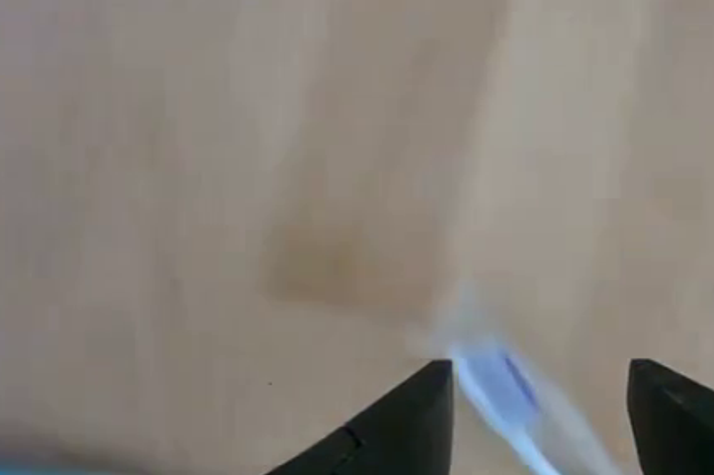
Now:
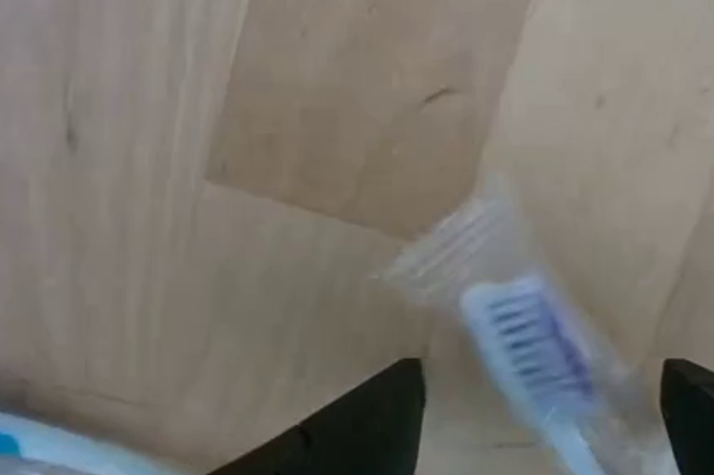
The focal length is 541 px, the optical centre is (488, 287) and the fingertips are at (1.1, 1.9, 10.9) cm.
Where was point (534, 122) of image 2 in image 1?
[485, 238]
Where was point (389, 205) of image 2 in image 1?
[396, 301]
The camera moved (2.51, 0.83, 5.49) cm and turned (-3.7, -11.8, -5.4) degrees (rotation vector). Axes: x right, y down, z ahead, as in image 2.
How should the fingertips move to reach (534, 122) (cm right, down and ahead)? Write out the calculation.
Match in image 1: (485, 238)
Lens distortion: small
Corrected for the turn = (485, 238) rotated by (3.7, 11.8, 5.4) degrees = (605, 206)
Disparity in y = 206 − 122 = 84 px
Pixels from centre = 206 − 287 = -81 px
Depth = (focal length × move down − pixels from centre × move ahead) / disparity = (541 × 0.83 − (-81) × 5.49) / 84 = (449.03 − (-444.69)) / 84 = 893.72 / 84 = 10.6 cm
Right of the camera = (x − centre x) × depth / focal length = (534 − 488) × 10.6 / 541 = 0.9 cm
Down from the camera = (y − centre y) × depth / focal length = (122 − 287) × 10.6 / 541 = -3.2 cm
Offset = (right, down, depth) − fingertips = (0.9, -3.2, 10.6) − (1.1, 1.9, 10.9) = (-0.2, -5.1, -0.3) cm
Between the fingers? no
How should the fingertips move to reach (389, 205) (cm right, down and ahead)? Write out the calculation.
Match in image 1: (396, 301)
Lens distortion: small
Corrected for the turn = (396, 301) rotated by (3.7, 11.8, 5.4) degrees = (509, 263)
Disparity in x = 509 − 389 = 120 px
Pixels from centre = 509 − 488 = 21 px
Depth = (focal length × move right − pixels from centre × move ahead) / disparity = (541 × 2.51 − 21 × 5.49) / 120 = (1357.91 − 115.29) / 120 = 1242.62 / 120 = 10.4 cm
Right of the camera = (x − centre x) × depth / focal length = (389 − 488) × 10.4 / 541 = -1.9 cm
Down from the camera = (y − centre y) × depth / focal length = (205 − 287) × 10.4 / 541 = -1.6 cm
Offset = (right, down, depth) − fingertips = (-1.9, -1.6, 10.4) − (1.1, 1.9, 10.9) = (-3.0, -3.5, -0.5) cm
Between the fingers? no
